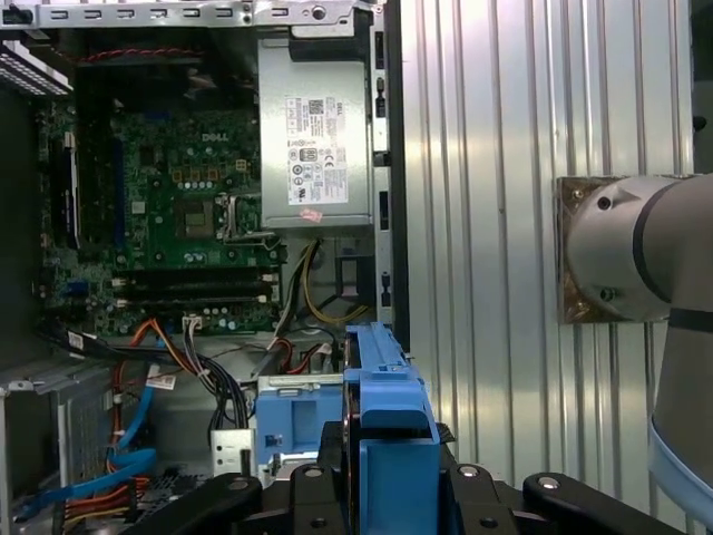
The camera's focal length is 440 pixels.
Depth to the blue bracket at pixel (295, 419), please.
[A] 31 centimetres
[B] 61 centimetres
A
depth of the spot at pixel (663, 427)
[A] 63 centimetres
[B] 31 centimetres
B
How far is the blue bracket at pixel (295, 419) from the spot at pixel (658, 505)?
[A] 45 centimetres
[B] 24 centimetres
A
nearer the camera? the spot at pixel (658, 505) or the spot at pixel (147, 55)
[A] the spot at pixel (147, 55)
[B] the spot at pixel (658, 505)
A
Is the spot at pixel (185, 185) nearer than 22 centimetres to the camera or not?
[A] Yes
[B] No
B
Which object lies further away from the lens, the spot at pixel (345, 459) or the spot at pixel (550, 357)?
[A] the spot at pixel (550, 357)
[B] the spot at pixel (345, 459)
A
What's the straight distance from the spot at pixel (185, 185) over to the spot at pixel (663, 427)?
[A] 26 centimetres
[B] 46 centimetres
B
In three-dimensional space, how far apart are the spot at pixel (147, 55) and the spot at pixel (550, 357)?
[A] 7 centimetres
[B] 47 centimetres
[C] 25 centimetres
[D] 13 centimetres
B
